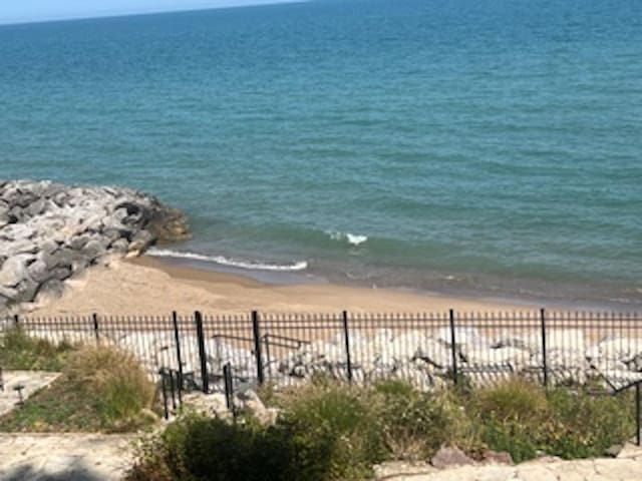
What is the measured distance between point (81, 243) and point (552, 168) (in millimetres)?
19735

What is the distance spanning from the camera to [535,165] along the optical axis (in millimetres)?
41375

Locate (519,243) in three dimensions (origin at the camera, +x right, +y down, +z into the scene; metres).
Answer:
(6.73, 0.09, 32.69)

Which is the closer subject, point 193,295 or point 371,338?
point 371,338

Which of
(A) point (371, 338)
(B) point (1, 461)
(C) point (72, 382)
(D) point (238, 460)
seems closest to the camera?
(D) point (238, 460)

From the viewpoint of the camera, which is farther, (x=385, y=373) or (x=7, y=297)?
(x=7, y=297)

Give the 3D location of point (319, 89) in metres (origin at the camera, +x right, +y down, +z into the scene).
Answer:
(-0.11, -11.41, 72.75)

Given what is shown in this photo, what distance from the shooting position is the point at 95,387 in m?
16.3

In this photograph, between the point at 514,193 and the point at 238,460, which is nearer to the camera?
the point at 238,460

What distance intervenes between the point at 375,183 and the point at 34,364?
80.7 ft

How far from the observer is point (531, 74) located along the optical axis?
224 ft

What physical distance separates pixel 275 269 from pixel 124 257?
6045 millimetres

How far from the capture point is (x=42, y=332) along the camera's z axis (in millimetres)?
21781

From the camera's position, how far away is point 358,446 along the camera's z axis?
12.5 metres

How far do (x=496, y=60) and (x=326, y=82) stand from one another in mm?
14457

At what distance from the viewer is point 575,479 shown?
11.8 m

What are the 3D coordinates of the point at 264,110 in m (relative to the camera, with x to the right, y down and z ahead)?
(-3.83, -8.77, 65.00)

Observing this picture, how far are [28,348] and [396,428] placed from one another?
9565mm

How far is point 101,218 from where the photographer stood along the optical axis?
36219 millimetres

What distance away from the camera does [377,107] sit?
60344 mm

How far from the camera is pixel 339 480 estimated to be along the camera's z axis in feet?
39.0

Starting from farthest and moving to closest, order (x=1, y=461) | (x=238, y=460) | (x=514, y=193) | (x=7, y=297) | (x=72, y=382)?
(x=514, y=193)
(x=7, y=297)
(x=72, y=382)
(x=1, y=461)
(x=238, y=460)

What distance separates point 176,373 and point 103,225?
1834 centimetres
